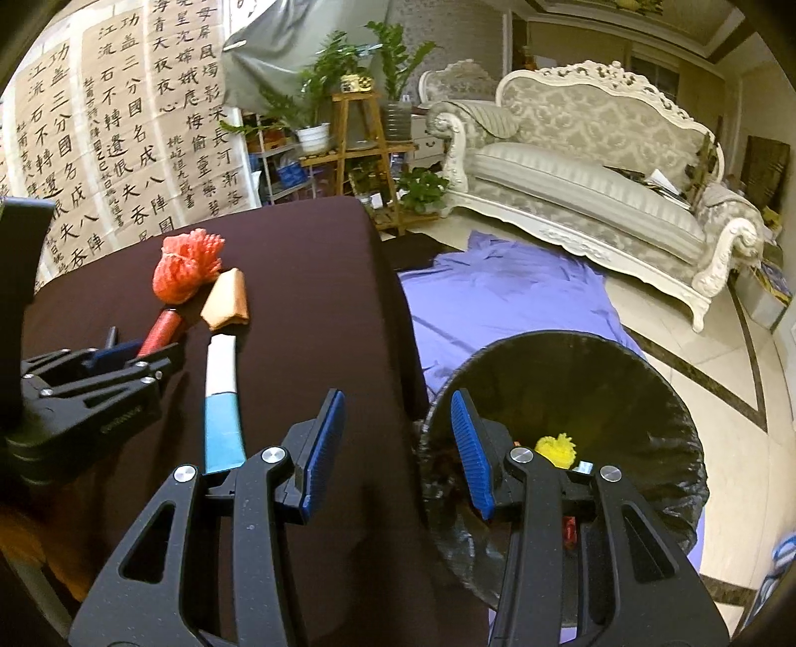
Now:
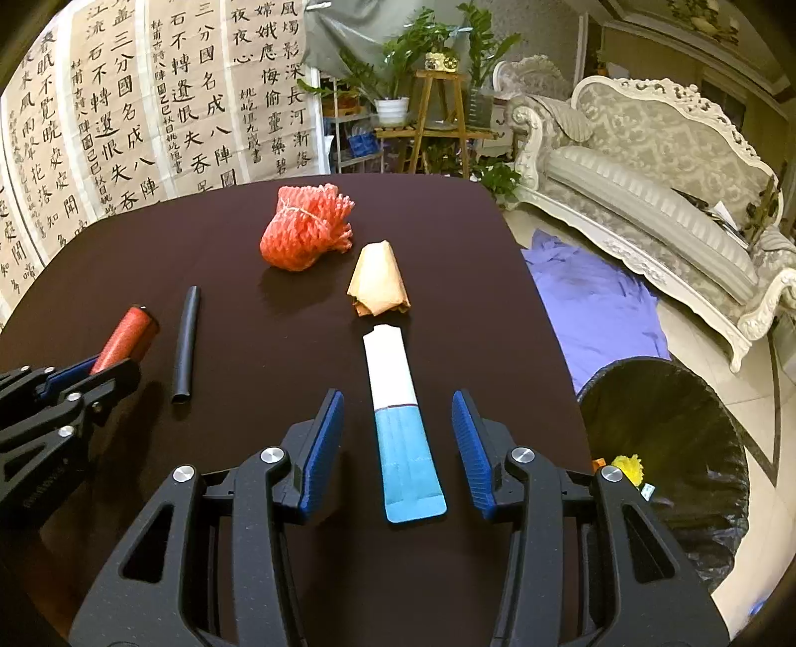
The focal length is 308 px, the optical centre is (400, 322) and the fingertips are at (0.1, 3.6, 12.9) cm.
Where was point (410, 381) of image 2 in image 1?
[233, 376]
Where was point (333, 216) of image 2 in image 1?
[202, 255]
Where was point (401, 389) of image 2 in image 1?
[225, 383]
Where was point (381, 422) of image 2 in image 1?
[211, 409]
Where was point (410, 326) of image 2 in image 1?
[248, 333]
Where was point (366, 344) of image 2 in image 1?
[209, 352]
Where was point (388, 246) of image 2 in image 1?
[237, 271]
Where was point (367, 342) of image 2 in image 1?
[210, 350]
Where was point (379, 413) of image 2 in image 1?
[211, 403]
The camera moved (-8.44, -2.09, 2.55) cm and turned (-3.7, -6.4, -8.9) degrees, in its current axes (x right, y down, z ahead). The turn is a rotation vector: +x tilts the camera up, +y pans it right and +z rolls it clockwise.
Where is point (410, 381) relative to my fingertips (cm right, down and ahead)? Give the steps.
In image 1: (233, 376)
Lens distortion: too large to triangulate
Depth: about 14.3 cm
Right of the camera = (x - centre x) * depth / focal length = (410 - 400) * 14.3 / 308 = 0.5 cm
Down from the camera = (y - centre y) * depth / focal length = (381 - 322) * 14.3 / 308 = 2.7 cm
Offset = (right, down, depth) - fingertips = (0.5, 2.7, 14.3) - (0.1, 3.6, 12.9) = (0.4, -0.9, 1.4) cm
Between the fingers? no
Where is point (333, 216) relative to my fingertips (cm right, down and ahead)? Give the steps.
In image 1: (202, 255)
Lens distortion: too large to triangulate
Depth: about 20.9 cm
Right of the camera: about -4.8 cm
Down from the camera: about -7.6 cm
Offset = (right, down, depth) - fingertips = (-4.8, -7.6, 20.9) - (0.1, 3.6, 12.9) = (-4.9, -11.2, 8.0) cm
Between the fingers? no
